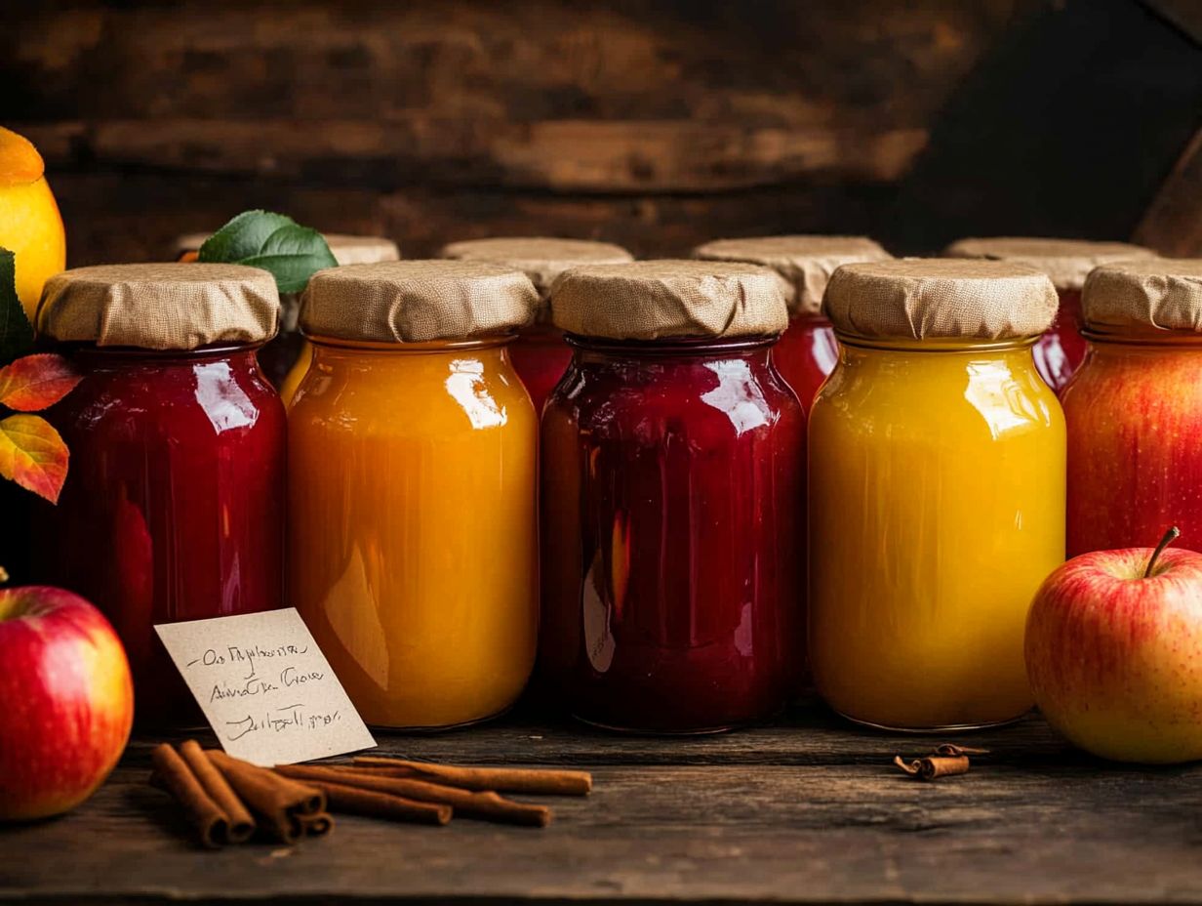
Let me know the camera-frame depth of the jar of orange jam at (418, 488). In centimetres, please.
71.1 cm or so.
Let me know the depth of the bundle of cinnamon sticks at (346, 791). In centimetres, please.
66.3 cm or so.
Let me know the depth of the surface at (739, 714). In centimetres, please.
73.0 cm or so.
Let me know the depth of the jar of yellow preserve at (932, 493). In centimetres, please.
71.3 cm or so.
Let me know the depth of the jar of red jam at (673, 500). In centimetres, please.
70.9 cm or so.
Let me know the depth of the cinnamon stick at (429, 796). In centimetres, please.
66.2 cm or so.
